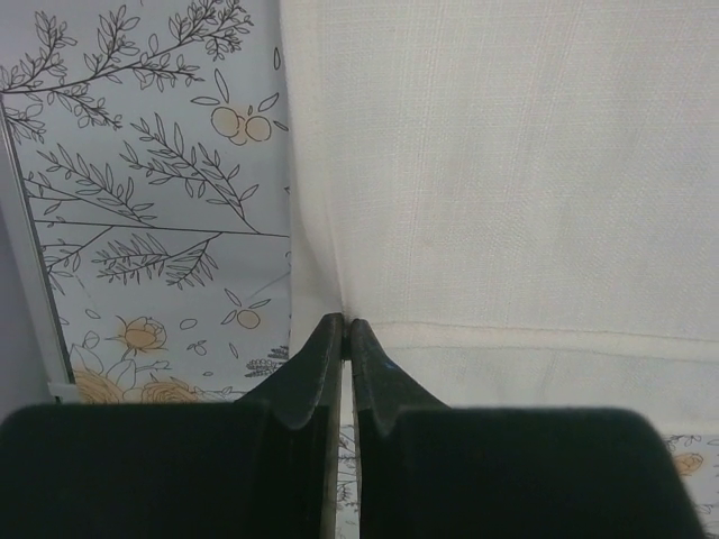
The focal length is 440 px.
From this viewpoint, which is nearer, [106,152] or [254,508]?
[254,508]

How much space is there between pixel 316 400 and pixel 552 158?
0.111 meters

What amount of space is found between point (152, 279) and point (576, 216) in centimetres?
15.7

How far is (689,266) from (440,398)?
10.7 cm

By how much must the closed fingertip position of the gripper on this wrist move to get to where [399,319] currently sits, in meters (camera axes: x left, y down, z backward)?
(-0.020, 0.000, -0.022)

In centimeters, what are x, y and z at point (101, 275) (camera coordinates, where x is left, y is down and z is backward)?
(9.7, 0.1, -17.0)

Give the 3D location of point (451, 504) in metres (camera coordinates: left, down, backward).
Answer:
(-0.007, 0.015, -0.029)

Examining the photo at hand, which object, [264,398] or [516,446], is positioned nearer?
[516,446]

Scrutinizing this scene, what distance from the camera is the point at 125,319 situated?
0.181 metres

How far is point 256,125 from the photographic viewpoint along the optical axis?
0.140m

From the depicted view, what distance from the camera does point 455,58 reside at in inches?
5.01

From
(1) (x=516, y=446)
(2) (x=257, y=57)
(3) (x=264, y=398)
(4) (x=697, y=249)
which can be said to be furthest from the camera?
(4) (x=697, y=249)

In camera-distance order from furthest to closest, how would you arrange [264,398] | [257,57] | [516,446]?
[257,57] > [264,398] > [516,446]

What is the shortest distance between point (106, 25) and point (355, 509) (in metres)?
0.246

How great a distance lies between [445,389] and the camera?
0.627 feet

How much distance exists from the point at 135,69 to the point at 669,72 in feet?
0.521

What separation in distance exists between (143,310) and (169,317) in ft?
0.035

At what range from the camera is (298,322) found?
17.8 centimetres

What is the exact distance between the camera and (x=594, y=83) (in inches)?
5.10

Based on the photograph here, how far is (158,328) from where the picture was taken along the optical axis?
0.599ft

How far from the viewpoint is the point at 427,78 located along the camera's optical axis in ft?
0.426

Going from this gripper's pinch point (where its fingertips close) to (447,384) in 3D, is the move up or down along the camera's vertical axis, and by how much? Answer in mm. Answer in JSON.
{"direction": "down", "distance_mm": 30}

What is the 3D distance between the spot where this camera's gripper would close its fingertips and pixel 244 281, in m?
0.047

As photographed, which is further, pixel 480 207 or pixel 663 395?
pixel 663 395

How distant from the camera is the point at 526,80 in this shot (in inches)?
5.10

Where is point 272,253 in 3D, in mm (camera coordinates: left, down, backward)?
(29, -7, -163)

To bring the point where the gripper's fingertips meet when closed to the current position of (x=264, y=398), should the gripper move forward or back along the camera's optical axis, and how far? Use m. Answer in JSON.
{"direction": "back", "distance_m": 0.070}
